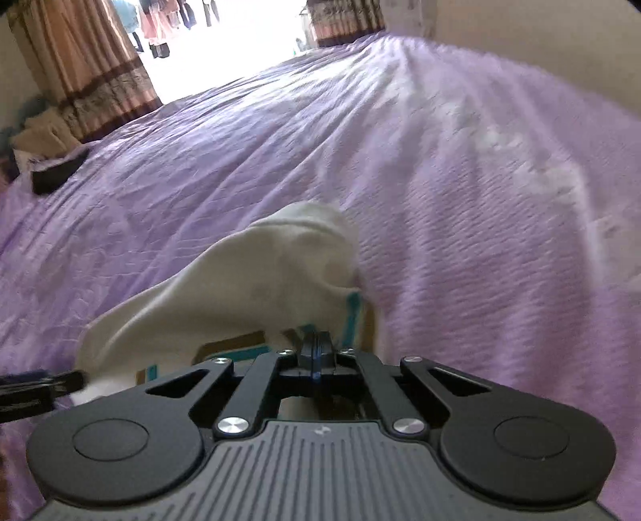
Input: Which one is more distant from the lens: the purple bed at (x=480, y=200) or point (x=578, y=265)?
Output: purple bed at (x=480, y=200)
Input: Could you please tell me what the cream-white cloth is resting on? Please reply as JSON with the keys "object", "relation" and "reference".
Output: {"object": "cream-white cloth", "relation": "on", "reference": "purple bed cover"}
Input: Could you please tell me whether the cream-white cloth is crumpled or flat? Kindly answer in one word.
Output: Crumpled
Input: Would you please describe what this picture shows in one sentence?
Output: A black and grey gripper is in front of a cream-white cloth with teal and brown details, which lies on a bed with a purple cover, with patterned curtains and hanging clothes in the background.
